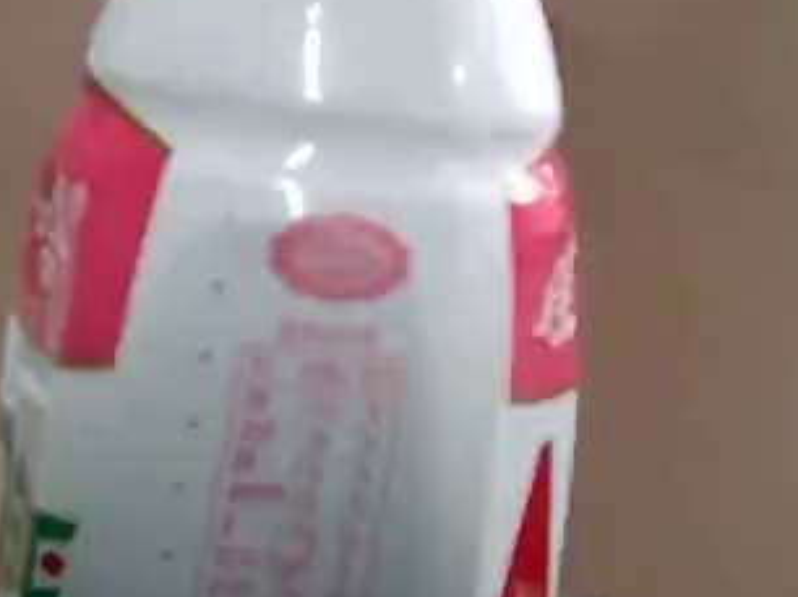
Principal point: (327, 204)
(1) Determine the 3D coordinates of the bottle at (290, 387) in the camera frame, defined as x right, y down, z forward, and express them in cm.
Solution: -0.3, 1.5, 8.5
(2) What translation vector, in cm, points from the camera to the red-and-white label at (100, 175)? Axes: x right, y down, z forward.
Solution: -1.9, -0.2, 8.7
